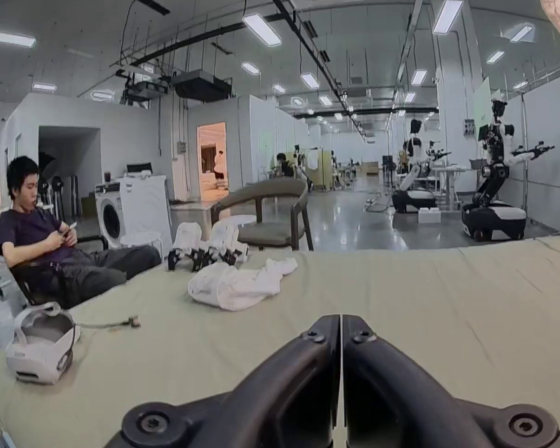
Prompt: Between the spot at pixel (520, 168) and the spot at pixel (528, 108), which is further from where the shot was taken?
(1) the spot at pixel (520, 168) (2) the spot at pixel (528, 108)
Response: 1

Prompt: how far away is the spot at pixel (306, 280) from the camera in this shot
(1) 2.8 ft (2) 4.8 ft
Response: 1

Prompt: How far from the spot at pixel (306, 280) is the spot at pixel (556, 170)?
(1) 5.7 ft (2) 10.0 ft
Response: 2

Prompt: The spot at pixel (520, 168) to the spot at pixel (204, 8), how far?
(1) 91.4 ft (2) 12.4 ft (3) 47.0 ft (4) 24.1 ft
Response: 4

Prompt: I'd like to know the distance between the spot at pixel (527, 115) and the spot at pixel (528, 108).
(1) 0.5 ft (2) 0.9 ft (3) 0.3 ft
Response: 3

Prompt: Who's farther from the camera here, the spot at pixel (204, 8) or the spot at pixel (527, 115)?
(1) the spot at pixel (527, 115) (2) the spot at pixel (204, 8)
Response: 2

